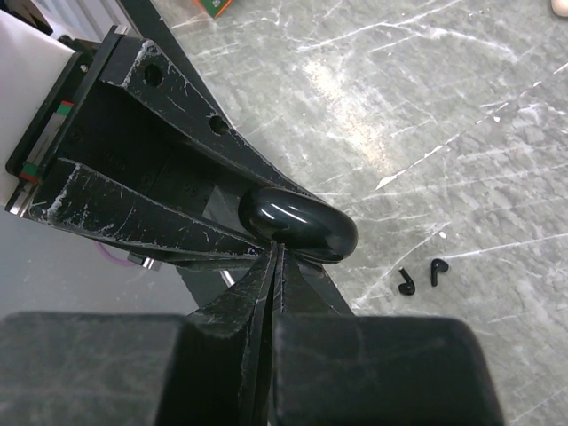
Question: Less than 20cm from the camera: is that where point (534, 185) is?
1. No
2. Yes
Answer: 1

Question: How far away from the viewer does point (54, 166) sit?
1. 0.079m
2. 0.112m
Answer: 2

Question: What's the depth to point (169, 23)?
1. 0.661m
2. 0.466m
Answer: 2

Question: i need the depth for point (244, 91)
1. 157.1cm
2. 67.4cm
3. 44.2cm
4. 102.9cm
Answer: 3

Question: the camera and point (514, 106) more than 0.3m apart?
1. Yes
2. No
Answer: 1

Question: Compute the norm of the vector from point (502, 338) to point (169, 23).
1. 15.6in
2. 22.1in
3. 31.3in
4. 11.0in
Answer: 2

